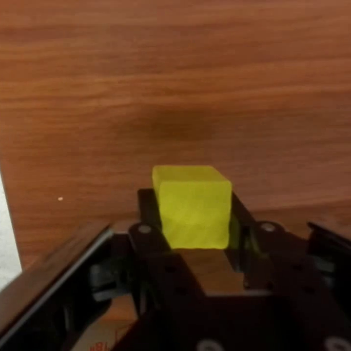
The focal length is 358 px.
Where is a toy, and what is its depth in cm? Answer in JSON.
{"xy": [195, 215], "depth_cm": 14.3}
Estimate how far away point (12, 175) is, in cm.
21.5
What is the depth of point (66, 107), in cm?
19.6
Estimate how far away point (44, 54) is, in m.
0.187
